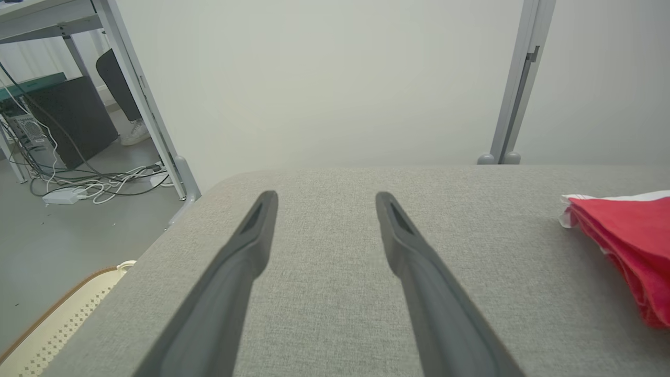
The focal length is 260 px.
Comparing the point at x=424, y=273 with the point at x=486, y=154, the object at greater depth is the point at x=486, y=154.
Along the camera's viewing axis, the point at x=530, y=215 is 288 mm out.
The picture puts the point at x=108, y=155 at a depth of 1568 mm.
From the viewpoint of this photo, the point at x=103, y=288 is 565 mm away.
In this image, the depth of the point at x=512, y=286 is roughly 218 mm.
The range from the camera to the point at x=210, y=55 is 659 mm.
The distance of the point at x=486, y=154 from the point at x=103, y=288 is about 998 mm.
